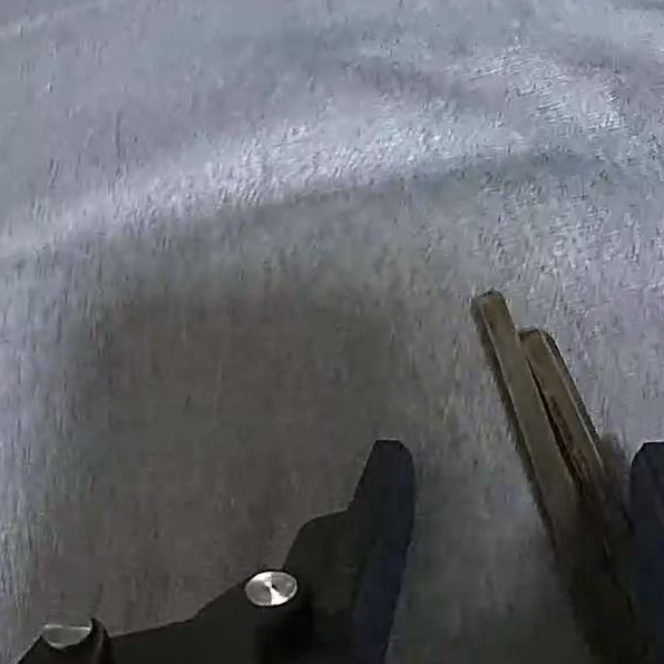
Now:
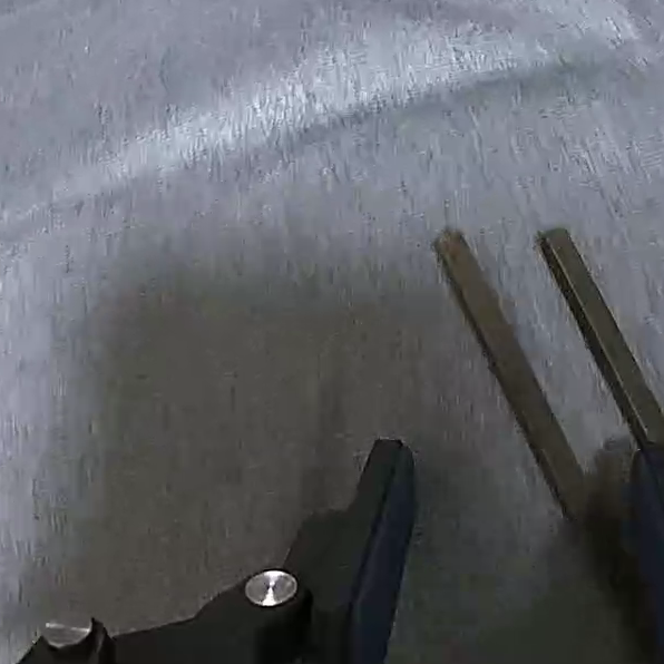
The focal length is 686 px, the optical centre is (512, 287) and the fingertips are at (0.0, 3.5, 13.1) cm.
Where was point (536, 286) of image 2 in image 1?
[493, 392]
